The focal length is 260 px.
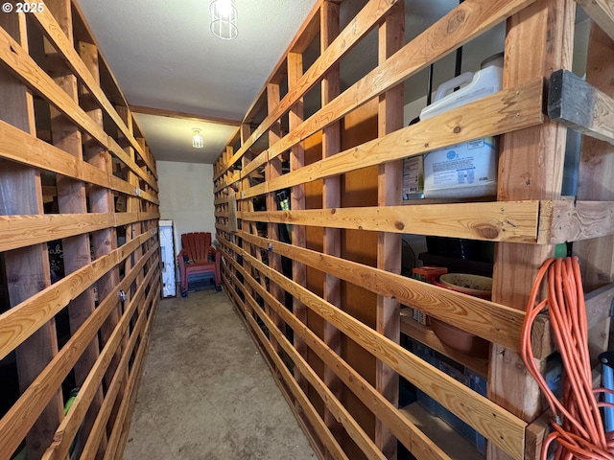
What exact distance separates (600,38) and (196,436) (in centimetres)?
276

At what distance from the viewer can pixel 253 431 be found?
70.7 inches

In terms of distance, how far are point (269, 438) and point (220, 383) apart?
0.75m

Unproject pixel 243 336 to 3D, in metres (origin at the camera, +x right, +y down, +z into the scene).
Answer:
(-0.77, 1.29, 3.13)

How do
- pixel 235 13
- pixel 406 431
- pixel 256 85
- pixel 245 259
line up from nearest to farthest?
pixel 406 431 → pixel 235 13 → pixel 256 85 → pixel 245 259

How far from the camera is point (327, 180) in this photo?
54.3 inches

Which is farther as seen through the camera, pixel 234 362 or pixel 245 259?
pixel 245 259

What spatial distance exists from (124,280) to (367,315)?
5.84ft

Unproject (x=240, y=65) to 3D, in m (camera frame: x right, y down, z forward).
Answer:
(-0.49, -1.21, 1.91)

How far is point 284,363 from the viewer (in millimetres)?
2215

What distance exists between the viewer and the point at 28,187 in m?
0.85

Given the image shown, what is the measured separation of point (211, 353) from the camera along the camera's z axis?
9.14 feet

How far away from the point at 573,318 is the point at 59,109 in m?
1.74

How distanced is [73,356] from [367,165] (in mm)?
1407

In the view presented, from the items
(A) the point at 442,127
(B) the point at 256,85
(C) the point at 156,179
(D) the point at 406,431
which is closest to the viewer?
(A) the point at 442,127

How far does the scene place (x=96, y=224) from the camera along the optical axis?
1.37 m

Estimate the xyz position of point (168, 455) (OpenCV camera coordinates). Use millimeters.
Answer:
(-869, 1417, 1623)

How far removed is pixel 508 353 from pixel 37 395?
136cm

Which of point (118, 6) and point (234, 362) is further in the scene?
point (234, 362)

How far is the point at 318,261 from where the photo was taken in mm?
1462

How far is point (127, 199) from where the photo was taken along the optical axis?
236 centimetres

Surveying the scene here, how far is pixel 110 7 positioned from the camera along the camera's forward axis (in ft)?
4.37

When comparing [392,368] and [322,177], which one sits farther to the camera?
[322,177]
